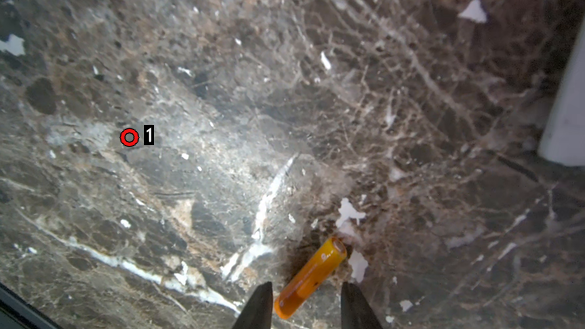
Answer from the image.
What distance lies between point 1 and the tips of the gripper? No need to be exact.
10 cm

